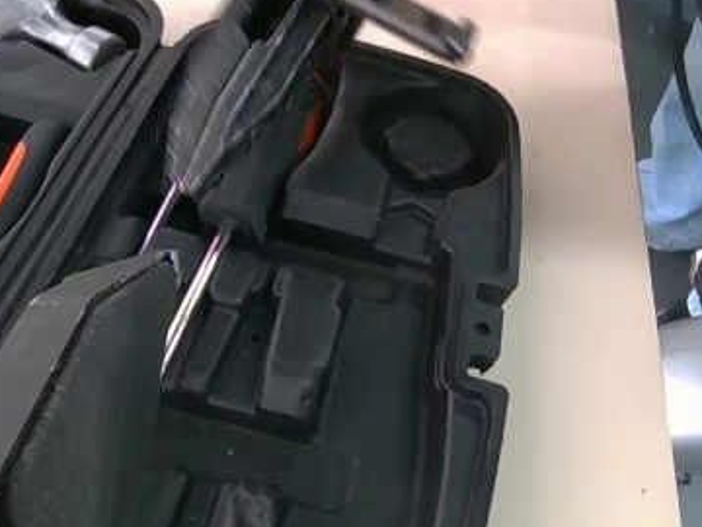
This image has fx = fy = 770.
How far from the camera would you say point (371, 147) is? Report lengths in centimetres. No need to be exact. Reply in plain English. From the viewpoint of this photo, point (371, 147) is 29 centimetres away.
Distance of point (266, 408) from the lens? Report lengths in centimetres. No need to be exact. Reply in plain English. The camera sees point (266, 408) at a depth of 22 centimetres.
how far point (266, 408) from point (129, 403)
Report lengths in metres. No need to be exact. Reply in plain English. Measured in 3D, the distance from point (266, 408) to point (129, 403) is 0.14 metres.
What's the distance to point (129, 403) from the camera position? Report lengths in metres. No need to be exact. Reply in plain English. The range from the camera to point (129, 403) is 0.08 metres.
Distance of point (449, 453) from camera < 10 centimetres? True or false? false
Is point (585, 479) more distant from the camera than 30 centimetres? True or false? false
